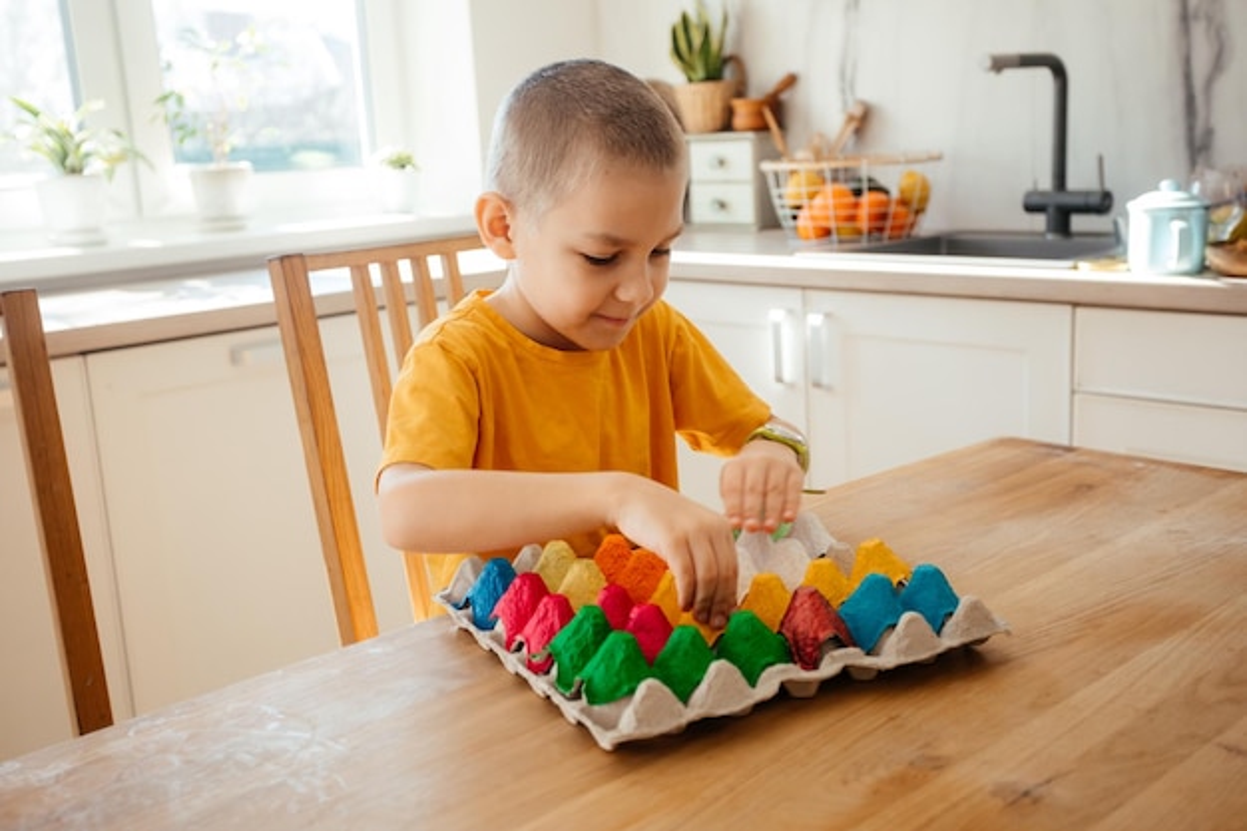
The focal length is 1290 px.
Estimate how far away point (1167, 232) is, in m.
1.846
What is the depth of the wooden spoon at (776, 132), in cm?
277.0
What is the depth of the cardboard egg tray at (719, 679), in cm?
71.8
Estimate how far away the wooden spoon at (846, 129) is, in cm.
273.6
